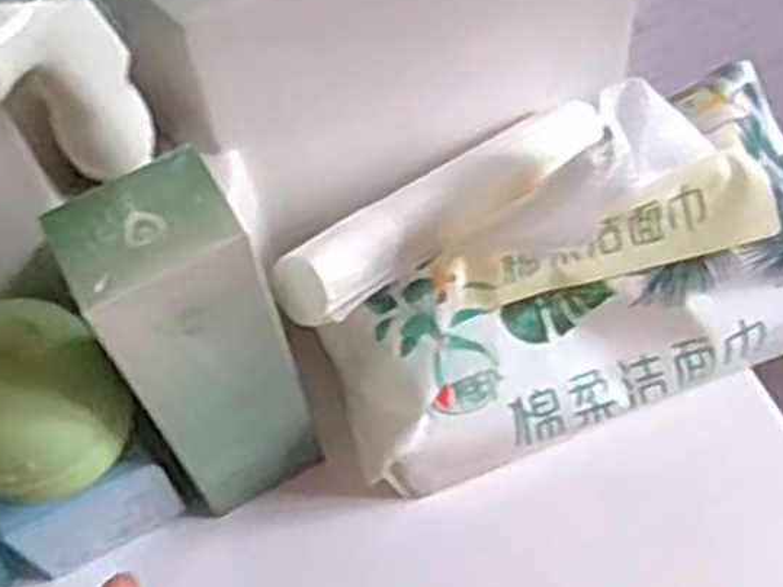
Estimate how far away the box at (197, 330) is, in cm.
42.6
